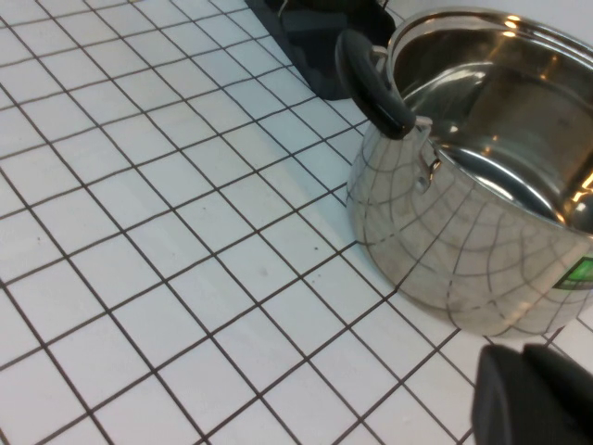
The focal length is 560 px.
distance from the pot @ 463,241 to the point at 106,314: 226 millimetres
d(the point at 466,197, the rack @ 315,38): 321 millimetres
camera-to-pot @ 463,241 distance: 347 millimetres
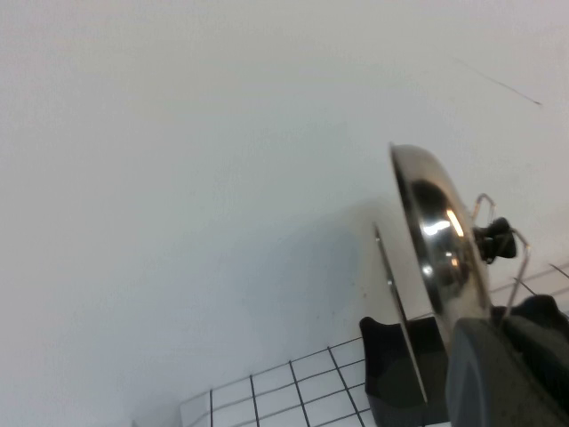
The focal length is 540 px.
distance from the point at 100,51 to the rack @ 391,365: 445 millimetres
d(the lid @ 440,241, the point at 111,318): 388 millimetres
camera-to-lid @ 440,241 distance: 368 millimetres
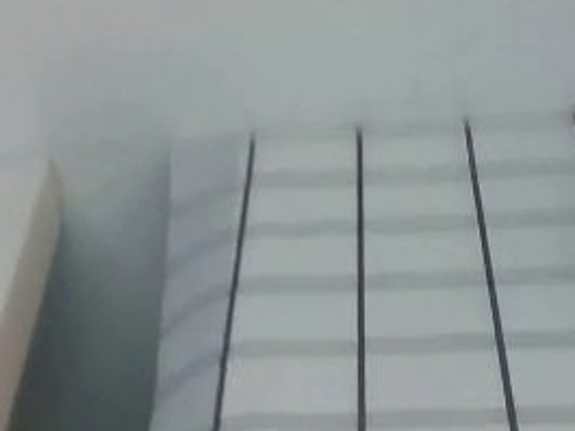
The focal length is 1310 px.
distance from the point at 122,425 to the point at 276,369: 263 millimetres
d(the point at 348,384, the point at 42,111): 236 millimetres
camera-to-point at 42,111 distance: 622 millimetres
